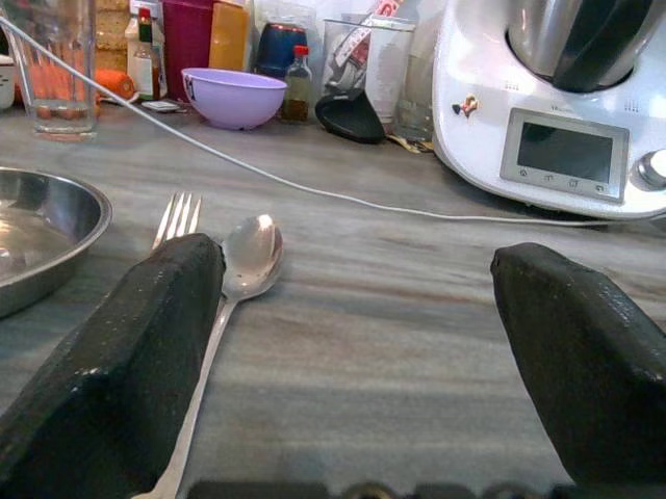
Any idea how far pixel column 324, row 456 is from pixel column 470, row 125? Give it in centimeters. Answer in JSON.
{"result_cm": 39.2}
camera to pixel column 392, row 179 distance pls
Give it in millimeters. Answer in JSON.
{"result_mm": 483}
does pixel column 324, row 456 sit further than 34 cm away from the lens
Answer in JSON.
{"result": false}
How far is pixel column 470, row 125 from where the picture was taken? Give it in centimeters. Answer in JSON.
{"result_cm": 45.1}
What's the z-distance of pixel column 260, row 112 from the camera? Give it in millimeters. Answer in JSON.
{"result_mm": 563}
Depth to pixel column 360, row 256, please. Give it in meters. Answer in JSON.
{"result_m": 0.300}
